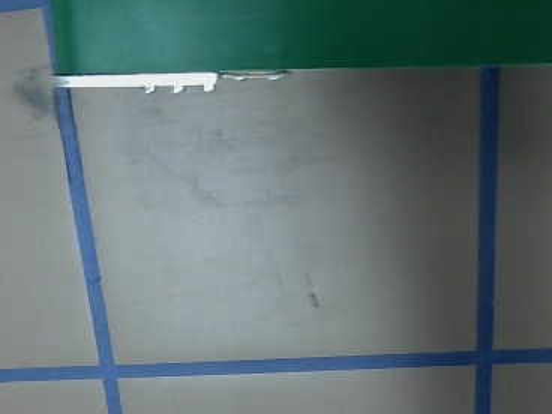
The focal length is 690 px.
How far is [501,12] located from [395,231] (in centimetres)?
14.9

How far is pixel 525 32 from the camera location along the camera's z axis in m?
0.315

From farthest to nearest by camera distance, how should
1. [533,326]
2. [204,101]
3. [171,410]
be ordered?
[171,410]
[533,326]
[204,101]

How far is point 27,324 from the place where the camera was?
1.467 ft

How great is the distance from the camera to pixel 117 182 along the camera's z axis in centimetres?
41.7

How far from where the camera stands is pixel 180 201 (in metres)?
0.419

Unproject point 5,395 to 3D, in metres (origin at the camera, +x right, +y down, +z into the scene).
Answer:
(-0.185, 0.129, 0.464)

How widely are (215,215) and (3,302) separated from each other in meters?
0.153

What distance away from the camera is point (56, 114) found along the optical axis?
40.6 centimetres

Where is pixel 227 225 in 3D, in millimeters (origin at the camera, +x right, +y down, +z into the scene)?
(-30, 11, 422)

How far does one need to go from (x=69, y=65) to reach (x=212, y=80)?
0.069 metres

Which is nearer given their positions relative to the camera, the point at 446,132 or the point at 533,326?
the point at 446,132

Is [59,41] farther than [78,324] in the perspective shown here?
No

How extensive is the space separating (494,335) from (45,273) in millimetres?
284

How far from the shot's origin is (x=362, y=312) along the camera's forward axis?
0.435 meters

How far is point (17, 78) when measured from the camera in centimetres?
40.0

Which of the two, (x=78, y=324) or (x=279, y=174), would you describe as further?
(x=78, y=324)

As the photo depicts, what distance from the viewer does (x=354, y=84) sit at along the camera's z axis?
0.394 meters

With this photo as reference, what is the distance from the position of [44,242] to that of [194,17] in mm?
190

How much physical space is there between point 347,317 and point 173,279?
11.2 centimetres

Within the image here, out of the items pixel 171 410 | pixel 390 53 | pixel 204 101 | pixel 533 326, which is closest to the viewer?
pixel 390 53

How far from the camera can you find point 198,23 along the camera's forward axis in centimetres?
31.9

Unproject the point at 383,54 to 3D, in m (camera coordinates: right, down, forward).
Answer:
(0.049, -0.069, 0.319)
